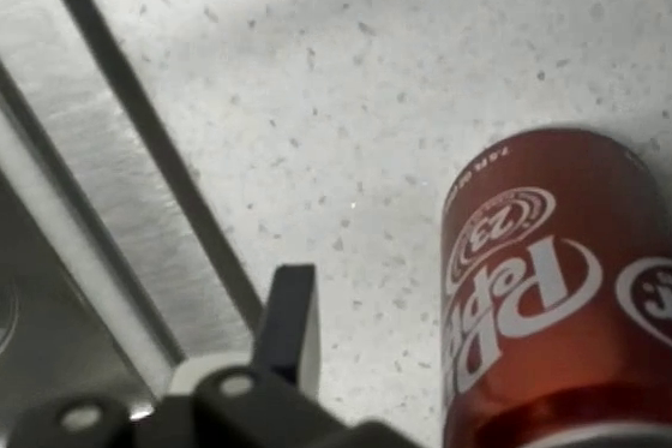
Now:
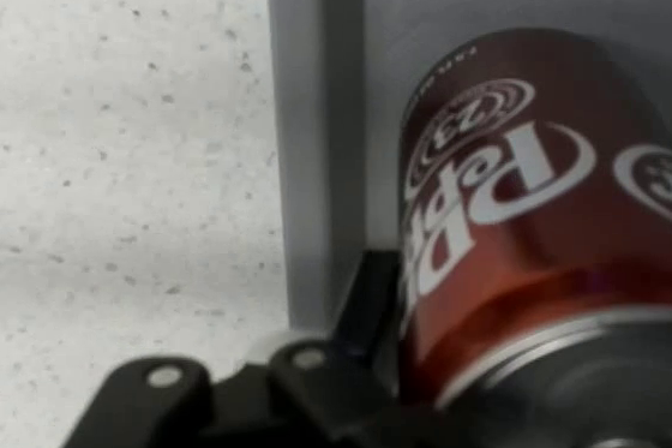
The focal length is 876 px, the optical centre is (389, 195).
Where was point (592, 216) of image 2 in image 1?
moved
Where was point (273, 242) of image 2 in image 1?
out of view
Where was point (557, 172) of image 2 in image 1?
moved
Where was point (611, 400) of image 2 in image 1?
out of view
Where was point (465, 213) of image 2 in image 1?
moved
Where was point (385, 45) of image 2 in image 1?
out of view
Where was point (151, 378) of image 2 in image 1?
on the gripper
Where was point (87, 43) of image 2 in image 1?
hidden
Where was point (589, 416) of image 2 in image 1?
out of view
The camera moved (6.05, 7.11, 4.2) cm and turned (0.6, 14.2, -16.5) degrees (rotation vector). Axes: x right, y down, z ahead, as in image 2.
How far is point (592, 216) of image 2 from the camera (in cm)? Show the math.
Same point in image 1: it moved, so can't triangulate
Depth by eye: about 13.0 cm
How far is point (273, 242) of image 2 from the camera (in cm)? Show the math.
Same point in image 1: out of view, so can't triangulate
Depth by eye: about 23.4 cm
